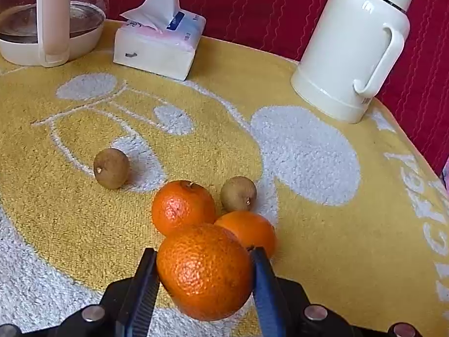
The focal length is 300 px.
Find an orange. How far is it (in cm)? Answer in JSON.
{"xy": [203, 265], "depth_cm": 9.8}
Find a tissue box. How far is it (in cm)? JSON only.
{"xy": [164, 52], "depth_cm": 31.1}
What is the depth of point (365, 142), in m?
0.351
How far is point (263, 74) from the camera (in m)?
0.405
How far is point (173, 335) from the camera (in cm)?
14.7
